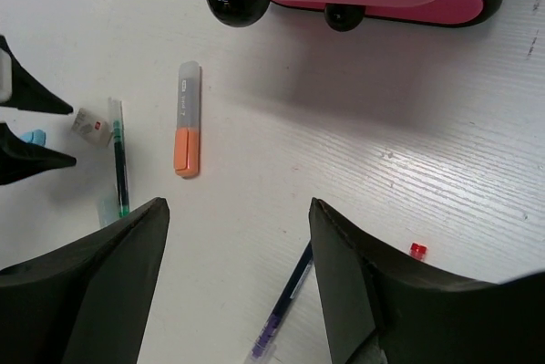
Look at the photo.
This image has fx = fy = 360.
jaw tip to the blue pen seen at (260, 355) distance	7 inches.
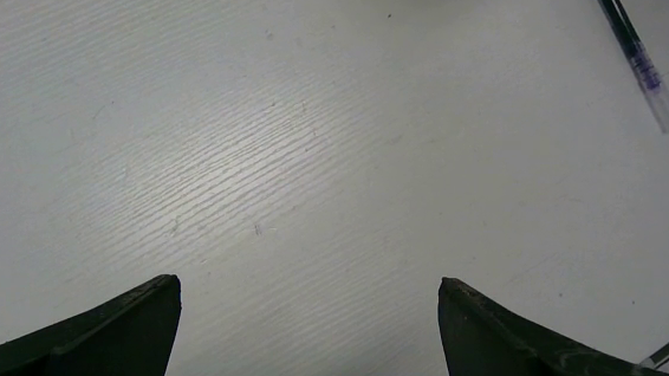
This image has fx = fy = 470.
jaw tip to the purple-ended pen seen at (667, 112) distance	12 inches.
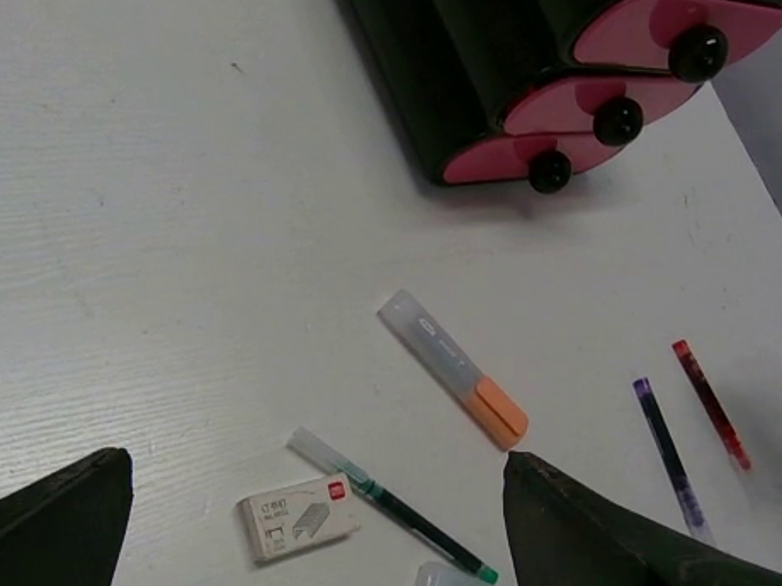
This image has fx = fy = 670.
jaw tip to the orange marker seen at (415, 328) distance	10 inches.
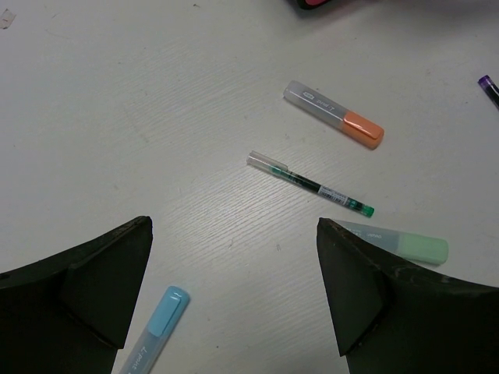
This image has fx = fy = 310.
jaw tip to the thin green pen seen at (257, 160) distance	8 inches.
